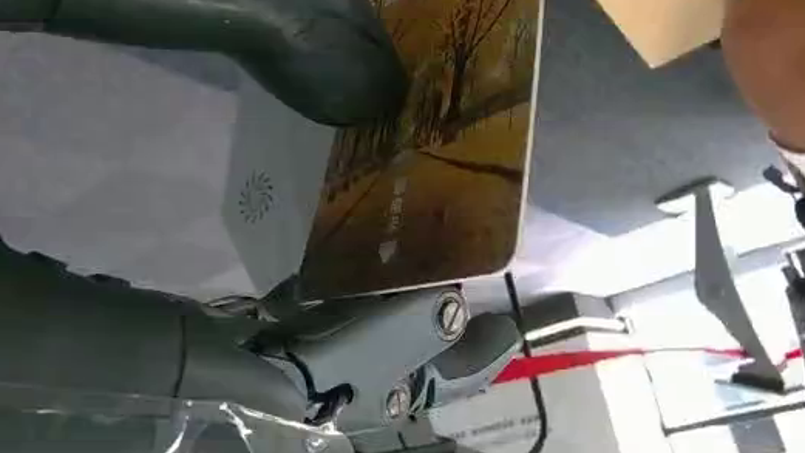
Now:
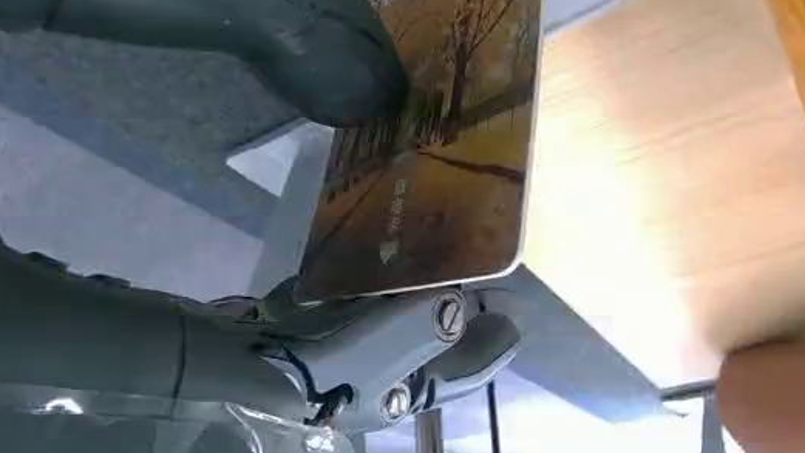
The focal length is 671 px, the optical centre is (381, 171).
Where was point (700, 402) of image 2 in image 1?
[692, 199]
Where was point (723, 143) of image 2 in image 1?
out of view
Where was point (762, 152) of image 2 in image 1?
out of view
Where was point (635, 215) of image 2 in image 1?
out of view
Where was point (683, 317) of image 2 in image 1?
out of view
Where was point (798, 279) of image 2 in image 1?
out of view
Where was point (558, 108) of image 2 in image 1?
out of view
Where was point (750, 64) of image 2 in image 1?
out of view
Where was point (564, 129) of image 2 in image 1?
out of view
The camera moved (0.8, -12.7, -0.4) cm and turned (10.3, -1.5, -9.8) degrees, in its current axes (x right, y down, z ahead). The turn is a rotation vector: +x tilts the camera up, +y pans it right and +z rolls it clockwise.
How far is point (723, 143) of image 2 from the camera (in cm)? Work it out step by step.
Same point in image 1: out of view, so can't triangulate
Depth by eye ≈ 27.4 cm
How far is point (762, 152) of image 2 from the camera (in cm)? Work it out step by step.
Same point in image 1: out of view, so can't triangulate
Depth by eye ≈ 28.0 cm
